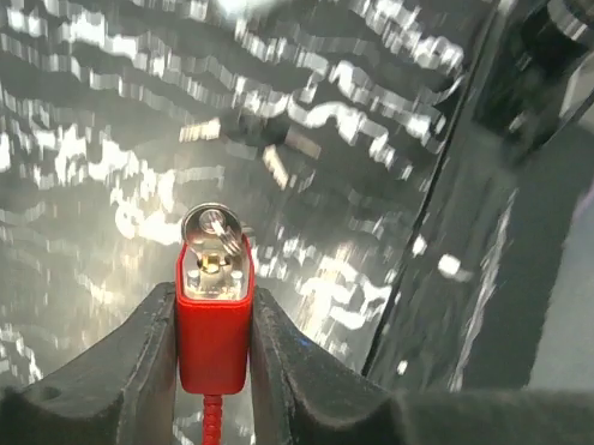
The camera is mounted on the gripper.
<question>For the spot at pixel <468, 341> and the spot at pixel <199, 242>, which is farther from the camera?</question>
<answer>The spot at pixel <468, 341>.</answer>
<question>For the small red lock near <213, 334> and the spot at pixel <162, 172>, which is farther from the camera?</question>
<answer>The spot at pixel <162, 172>.</answer>
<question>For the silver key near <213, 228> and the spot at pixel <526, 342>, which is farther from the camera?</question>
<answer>The spot at pixel <526, 342>.</answer>
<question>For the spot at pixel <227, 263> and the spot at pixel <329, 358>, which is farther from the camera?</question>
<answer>The spot at pixel <227, 263>.</answer>
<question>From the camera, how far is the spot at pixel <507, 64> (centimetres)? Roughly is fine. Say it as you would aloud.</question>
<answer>Forty-nine centimetres.</answer>
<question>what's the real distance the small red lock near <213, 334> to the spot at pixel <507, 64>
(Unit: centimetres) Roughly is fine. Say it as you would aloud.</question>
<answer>Forty-five centimetres.</answer>
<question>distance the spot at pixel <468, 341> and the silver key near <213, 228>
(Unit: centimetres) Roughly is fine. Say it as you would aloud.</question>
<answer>Thirty-four centimetres.</answer>
